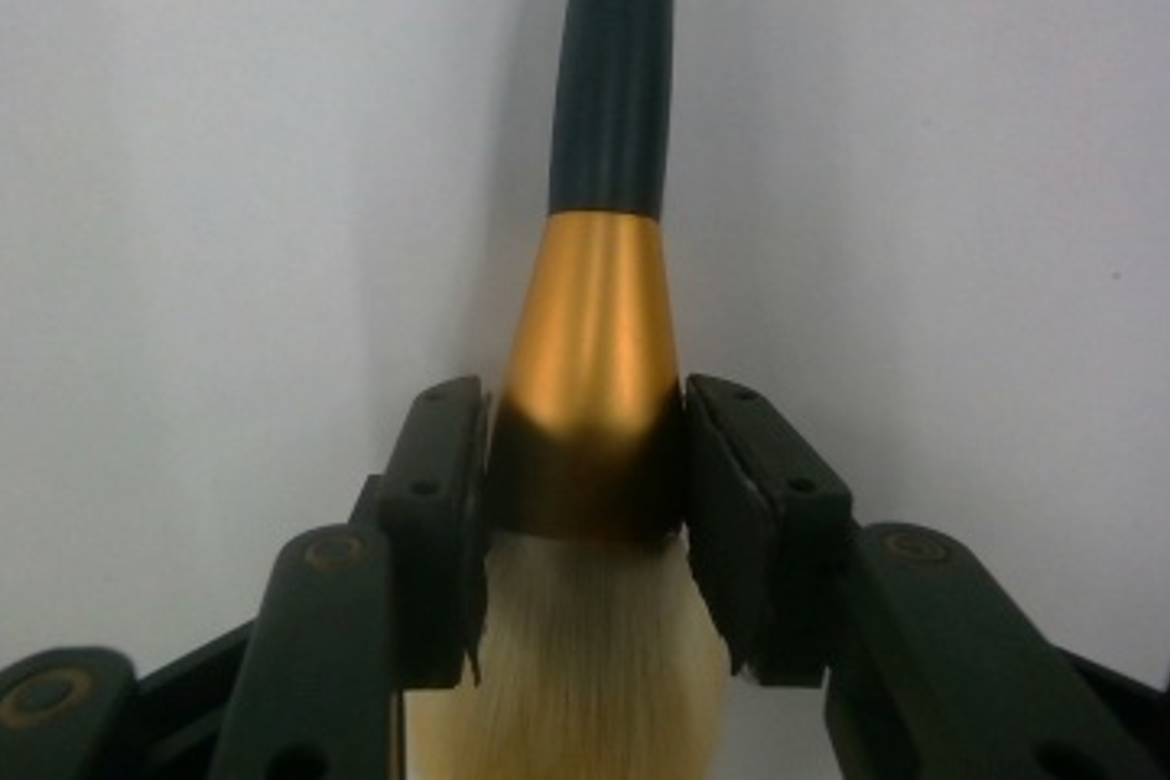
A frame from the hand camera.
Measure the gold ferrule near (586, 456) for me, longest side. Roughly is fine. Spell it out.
four centimetres
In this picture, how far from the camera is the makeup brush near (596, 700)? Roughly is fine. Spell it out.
eight centimetres
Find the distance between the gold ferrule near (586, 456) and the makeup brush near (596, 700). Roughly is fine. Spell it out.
three centimetres
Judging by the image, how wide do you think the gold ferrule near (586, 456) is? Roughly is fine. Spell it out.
two centimetres
